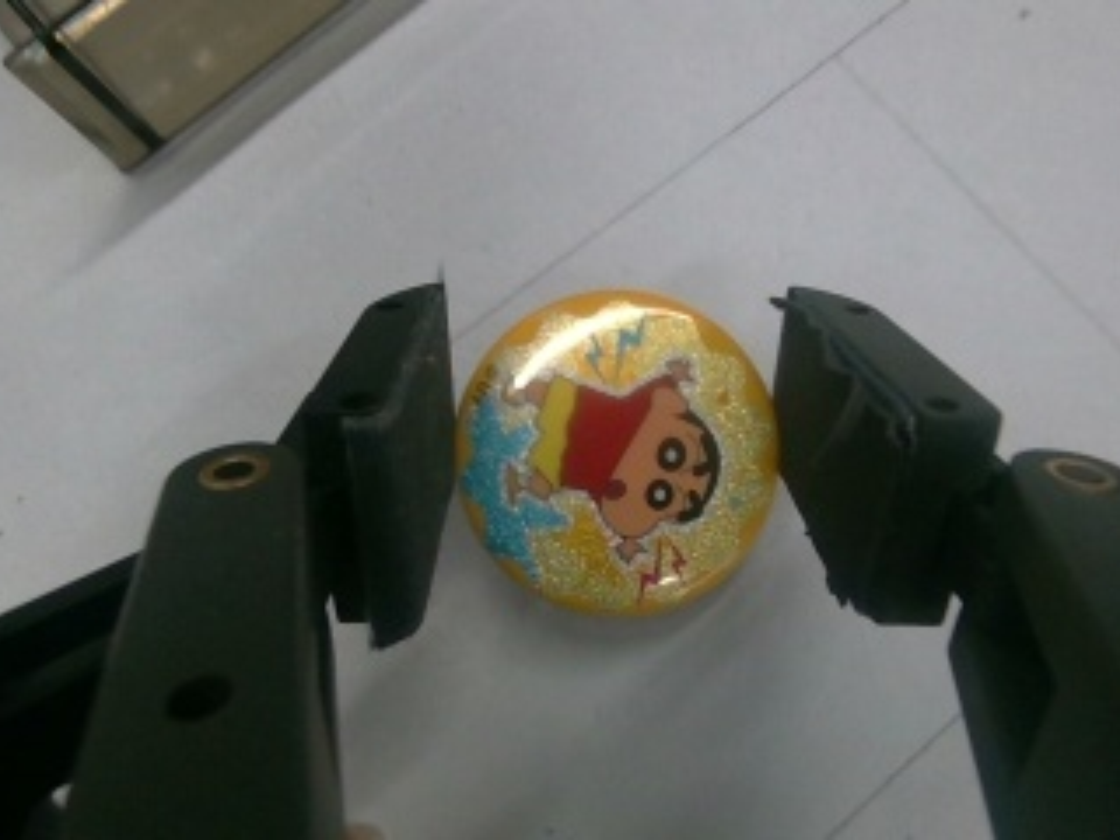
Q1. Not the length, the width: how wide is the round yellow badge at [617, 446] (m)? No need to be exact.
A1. 0.04m

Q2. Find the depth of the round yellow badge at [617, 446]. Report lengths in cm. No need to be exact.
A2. 10cm

